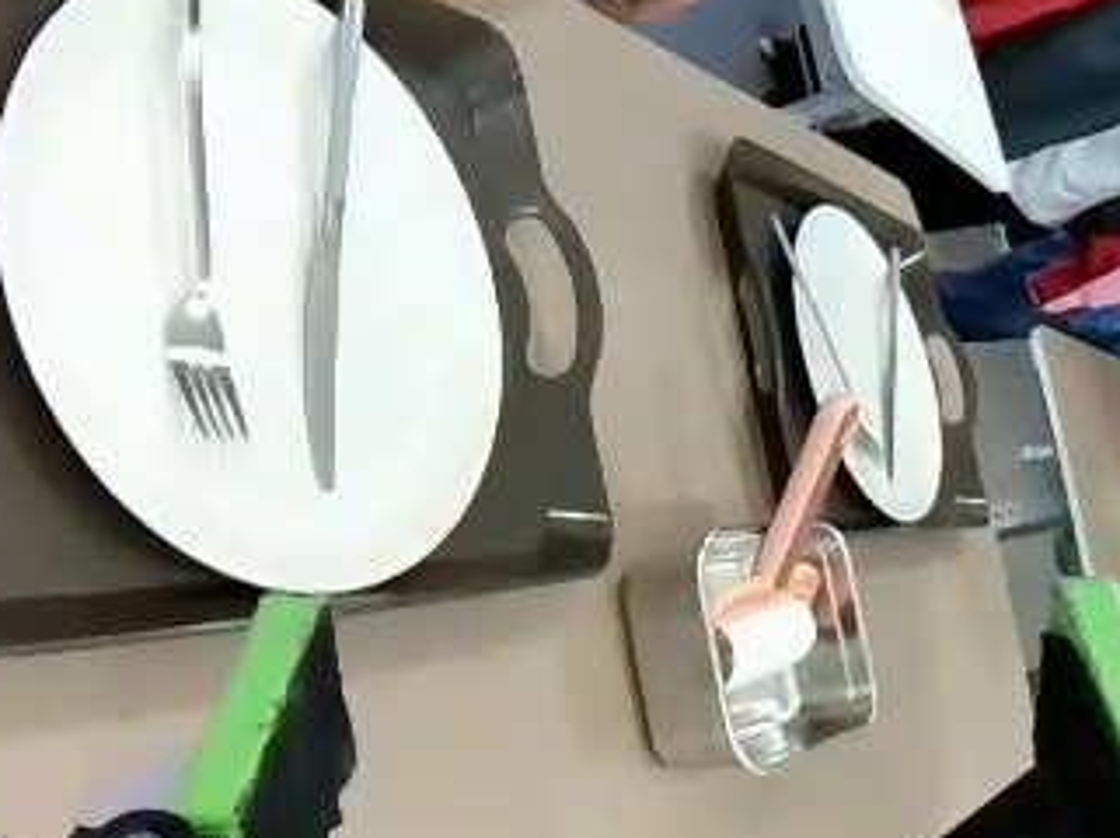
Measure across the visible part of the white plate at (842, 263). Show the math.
Actual size: about 25.5 cm
Edges: (828, 208), (907, 523)
Size in the image = sqrt((907 - 828)^2 + (523 - 208)^2) = 325 px
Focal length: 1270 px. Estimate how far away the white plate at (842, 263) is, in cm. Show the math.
Distance = focal length * actual size / size in the image = 1270 * 25.5 / 325 = 99.6 cm
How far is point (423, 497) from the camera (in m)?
0.508
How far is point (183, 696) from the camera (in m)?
0.396
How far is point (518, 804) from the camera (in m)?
0.520
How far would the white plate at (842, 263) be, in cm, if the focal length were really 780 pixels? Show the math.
Distance = focal length * actual size / size in the image = 780 * 25.5 / 325 = 61.2 cm
